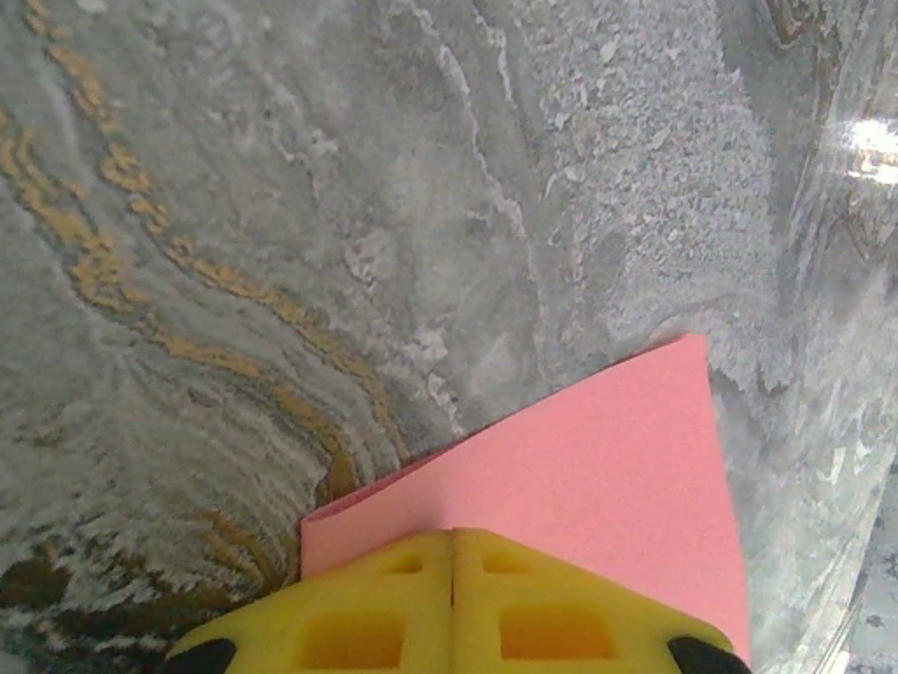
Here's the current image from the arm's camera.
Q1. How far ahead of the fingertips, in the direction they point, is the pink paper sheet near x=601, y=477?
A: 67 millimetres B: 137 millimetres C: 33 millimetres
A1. C

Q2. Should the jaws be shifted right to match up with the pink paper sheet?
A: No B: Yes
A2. B

